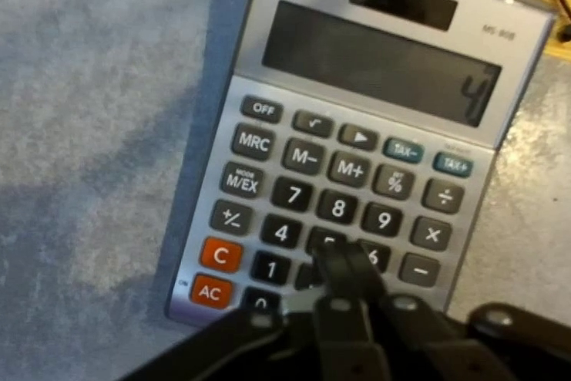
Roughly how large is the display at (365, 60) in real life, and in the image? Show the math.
Physical size ≈ 8.2 cm
Edges: (269, 31), (488, 98)
Size in the image = √((488 − 269)² + (98 − 31)²) = 229 px
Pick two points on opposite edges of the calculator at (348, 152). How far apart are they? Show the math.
Physical size ≈ 10.2 cm
Edges: (217, 118), (485, 188)
Size in the image = √((485 − 217)² + (188 − 118)²) = 277 px
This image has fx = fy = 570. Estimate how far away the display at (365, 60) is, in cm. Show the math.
Distance = focal length × physical size ÷ size in the image = 570 × 8.2 ÷ 229 = 20.4 cm
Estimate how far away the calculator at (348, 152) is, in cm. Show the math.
Distance = focal length × physical size ÷ size in the image = 570 × 10.2 ÷ 277 = 21.0 cm
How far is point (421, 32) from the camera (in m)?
0.197
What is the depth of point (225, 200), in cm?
20.4
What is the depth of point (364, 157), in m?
0.205
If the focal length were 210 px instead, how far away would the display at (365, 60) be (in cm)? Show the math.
Distance = focal length × physical size ÷ size in the image = 210 × 8.2 ÷ 229 = 7.5 cm
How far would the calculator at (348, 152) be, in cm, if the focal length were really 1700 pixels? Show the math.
Distance = focal length × physical size ÷ size in the image = 1700 × 10.2 ÷ 277 = 62.6 cm
